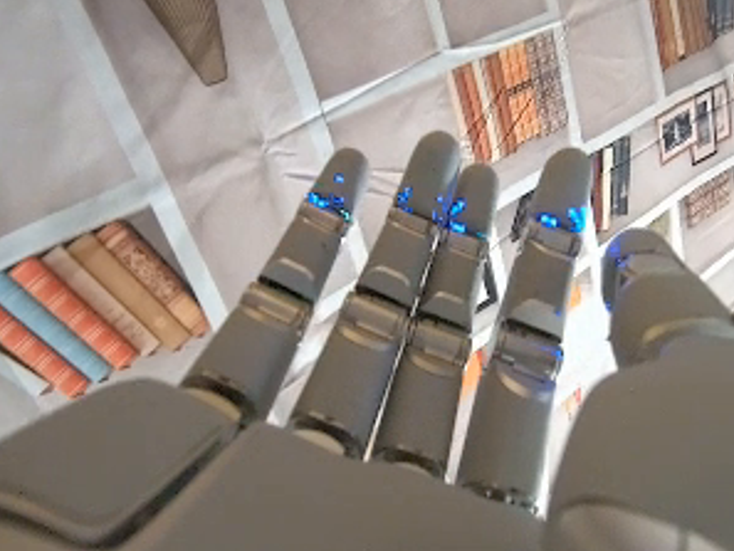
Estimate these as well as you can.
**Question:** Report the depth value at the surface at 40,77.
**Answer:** Approx. 39.7 centimetres.

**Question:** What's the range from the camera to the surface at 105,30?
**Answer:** Approx. 41.4 centimetres.

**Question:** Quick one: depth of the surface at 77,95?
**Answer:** Approx. 40.9 centimetres.

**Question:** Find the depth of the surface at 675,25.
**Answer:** Approx. 80.4 centimetres.

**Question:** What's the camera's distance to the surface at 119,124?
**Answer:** Approx. 42.4 centimetres.

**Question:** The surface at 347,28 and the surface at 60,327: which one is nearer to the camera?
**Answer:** The surface at 60,327.

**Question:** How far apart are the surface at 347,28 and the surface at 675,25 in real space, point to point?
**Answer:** Approx. 57.1 centimetres.

